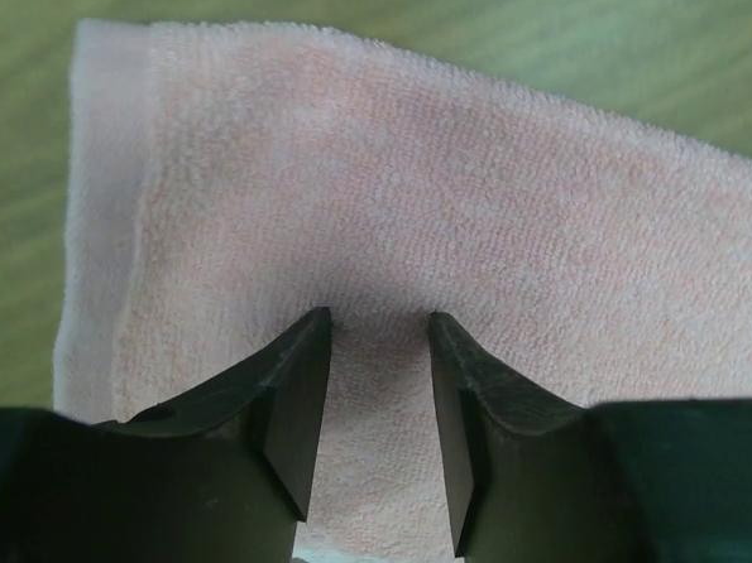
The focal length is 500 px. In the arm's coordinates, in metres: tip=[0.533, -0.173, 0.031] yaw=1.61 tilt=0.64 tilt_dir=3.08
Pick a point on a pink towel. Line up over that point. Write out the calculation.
Pink towel: pixel (269, 172)
Where the gripper would land: (377, 316)
Offset right in the image ≈ -0.029 m
Offset up in the image ≈ 0.044 m
Image right, in the arm's axes = (cos(yaw), sin(yaw)) = (cos(1.61), sin(1.61)) = (-0.039, 0.999)
Image up, in the arm's axes = (-sin(yaw), cos(yaw)) = (-0.999, -0.039)
Move = offset right × image right + offset up × image up = -0.029 × (-0.039, 0.999) + 0.044 × (-0.999, -0.039) = (-0.043, -0.031) m
Goal = tip + move = (0.533, -0.173) + (-0.043, -0.031) = (0.490, -0.204) m
Length of the move = √((-0.043)² + (-0.031)²) = 0.053 m
Lined up to begin with (within 0.02 m)? 0.053 ≥ 0.02, so no
